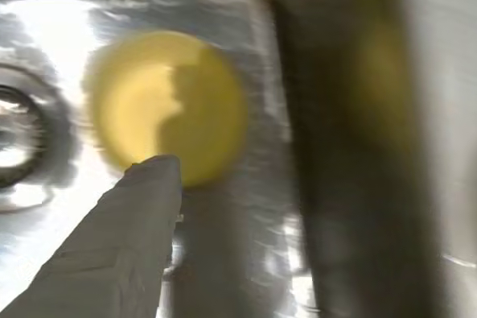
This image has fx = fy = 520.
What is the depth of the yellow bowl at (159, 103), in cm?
43.5
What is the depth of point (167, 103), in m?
0.444
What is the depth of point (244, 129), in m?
0.471
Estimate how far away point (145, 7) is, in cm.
45.0
